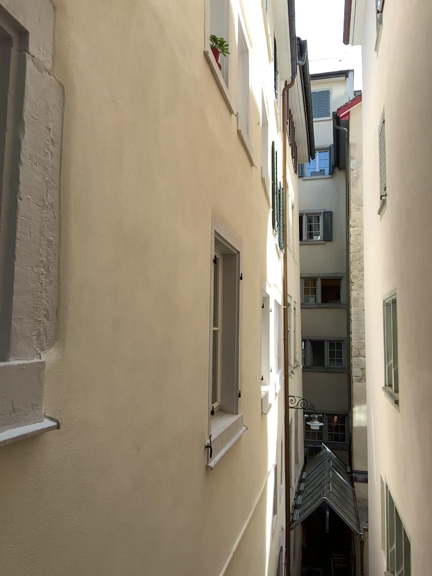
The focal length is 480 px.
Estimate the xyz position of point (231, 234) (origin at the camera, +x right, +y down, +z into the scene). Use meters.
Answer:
(0.13, -0.48, 4.37)

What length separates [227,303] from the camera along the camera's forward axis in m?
4.69

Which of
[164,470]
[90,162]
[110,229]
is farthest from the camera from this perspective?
[164,470]

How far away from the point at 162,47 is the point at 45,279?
156 cm

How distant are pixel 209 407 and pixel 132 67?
2660 millimetres

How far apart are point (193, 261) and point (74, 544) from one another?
5.96ft

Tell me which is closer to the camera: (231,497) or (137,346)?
(137,346)

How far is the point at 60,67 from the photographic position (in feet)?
5.05

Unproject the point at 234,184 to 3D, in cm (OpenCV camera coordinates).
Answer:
(15, -91, 431)

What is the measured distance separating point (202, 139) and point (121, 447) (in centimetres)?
210

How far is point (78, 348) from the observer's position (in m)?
1.63

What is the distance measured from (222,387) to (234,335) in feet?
1.76

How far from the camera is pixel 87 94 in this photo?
1.70 meters

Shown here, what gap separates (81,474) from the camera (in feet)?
5.38

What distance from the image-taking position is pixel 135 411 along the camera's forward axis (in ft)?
6.95

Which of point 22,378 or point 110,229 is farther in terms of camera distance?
point 110,229

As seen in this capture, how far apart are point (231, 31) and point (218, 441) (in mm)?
3544

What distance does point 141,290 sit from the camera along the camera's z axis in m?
2.22

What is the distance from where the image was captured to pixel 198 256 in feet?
10.3

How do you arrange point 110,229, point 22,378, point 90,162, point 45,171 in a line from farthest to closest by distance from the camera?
point 110,229 > point 90,162 > point 45,171 > point 22,378

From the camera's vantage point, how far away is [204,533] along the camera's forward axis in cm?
331

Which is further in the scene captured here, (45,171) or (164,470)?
(164,470)

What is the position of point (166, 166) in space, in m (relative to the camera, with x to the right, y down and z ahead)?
(-0.27, -0.64, 2.56)
